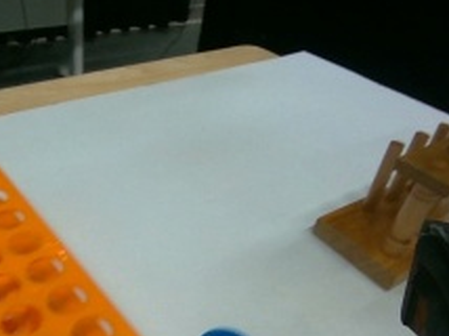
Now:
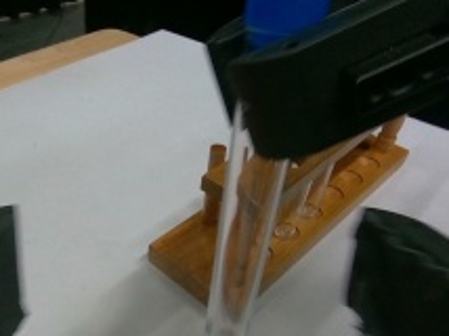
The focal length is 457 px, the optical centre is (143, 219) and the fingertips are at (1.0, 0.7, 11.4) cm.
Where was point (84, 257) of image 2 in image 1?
[256, 221]
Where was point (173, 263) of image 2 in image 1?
[337, 236]
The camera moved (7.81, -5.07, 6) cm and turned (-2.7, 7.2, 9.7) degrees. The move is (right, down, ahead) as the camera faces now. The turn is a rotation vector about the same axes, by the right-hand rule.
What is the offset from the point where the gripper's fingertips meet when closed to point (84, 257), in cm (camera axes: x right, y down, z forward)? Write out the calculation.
In image 1: (256, 221)
Lens distortion: small
Without the rotation = (256, 221) rotated by (2.7, -7.2, -9.7) degrees = (194, 186)
Parallax in x = 194 - 84 = 110 px
Pixels from centre = 194 - 143 = 51 px
Depth = (focal length * move right - pixels from centre * move ahead) / parallax = (457 * 7.81 - 51 * 6) / 110 = (3569.17 - 306) / 110 = 3263.17 / 110 = 29.7 cm
Right of the camera = (x - centre x) * depth / focal length = (84 - 143) * 29.7 / 457 = -3.8 cm
Down from the camera = (y - centre y) * depth / focal length = (257 - 219) * 29.7 / 457 = 2.5 cm
From the fingertips = (right, down, depth) - fingertips = (-3.8, 2.5, 29.7) - (1.0, 0.7, 11.4) = (-4.8, 1.8, 18.3) cm
Between the fingers? no
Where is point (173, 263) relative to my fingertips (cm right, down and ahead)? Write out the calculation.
In image 1: (337, 236)
Lens distortion: small
Without the rotation = (337, 236) rotated by (2.7, -7.2, -9.7) degrees = (271, 187)
Parallax in x = 271 - 173 = 98 px
Pixels from centre = 271 - 143 = 128 px
Depth = (focal length * move right - pixels from centre * move ahead) / parallax = (457 * 7.81 - 128 * 6) / 98 = (3569.17 - 768) / 98 = 2801.17 / 98 = 28.6 cm
Right of the camera = (x - centre x) * depth / focal length = (173 - 143) * 28.6 / 457 = 1.9 cm
Down from the camera = (y - centre y) * depth / focal length = (263 - 219) * 28.6 / 457 = 2.8 cm
From the fingertips = (right, down, depth) - fingertips = (1.9, 2.8, 28.6) - (1.0, 0.7, 11.4) = (0.9, 2.1, 17.2) cm
Between the fingers? no
